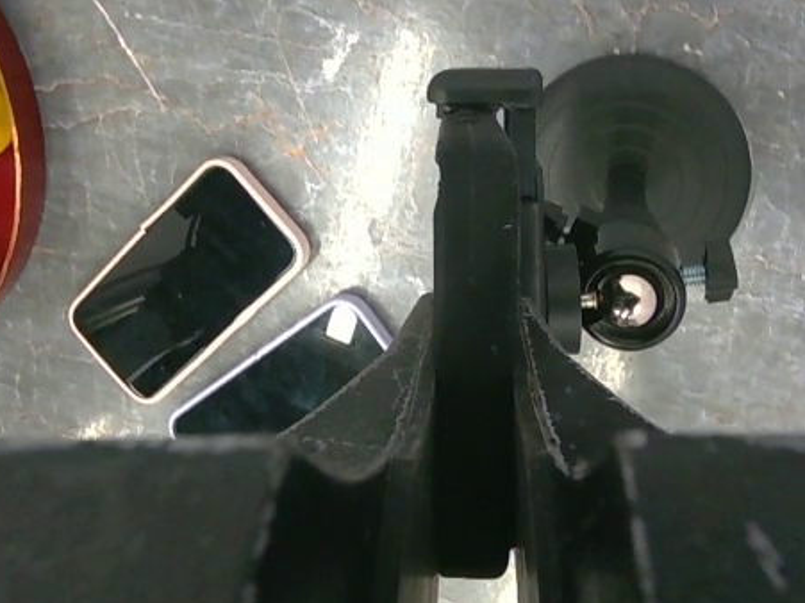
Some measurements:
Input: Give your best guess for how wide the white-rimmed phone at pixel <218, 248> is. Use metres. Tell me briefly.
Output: The breadth of the white-rimmed phone at pixel <218, 248> is about 0.075 m.
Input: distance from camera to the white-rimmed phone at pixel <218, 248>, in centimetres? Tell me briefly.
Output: Measured from the camera, the white-rimmed phone at pixel <218, 248> is 37.4 cm away.
